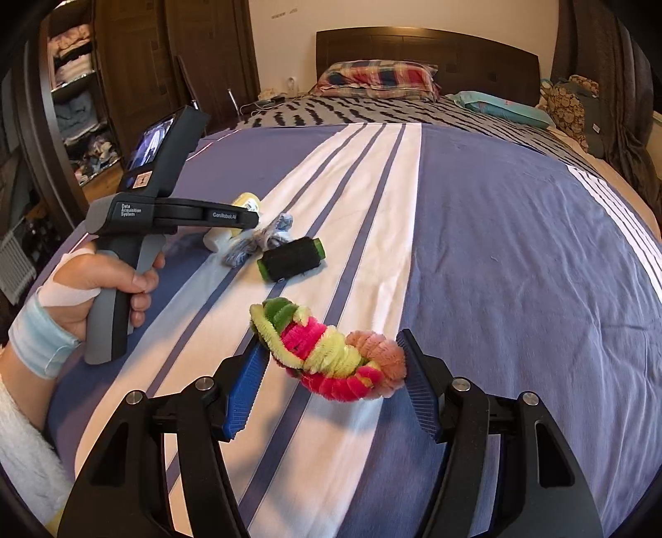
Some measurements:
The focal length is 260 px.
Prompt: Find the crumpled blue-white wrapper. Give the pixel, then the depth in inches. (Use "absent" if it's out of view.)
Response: [259, 241], 9.0 inches

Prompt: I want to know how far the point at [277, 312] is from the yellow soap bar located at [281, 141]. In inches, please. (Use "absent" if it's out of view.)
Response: absent

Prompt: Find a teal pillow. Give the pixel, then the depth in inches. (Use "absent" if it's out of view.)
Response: [500, 106], 32.9 inches

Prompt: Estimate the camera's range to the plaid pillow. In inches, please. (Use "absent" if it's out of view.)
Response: 39.9 inches.

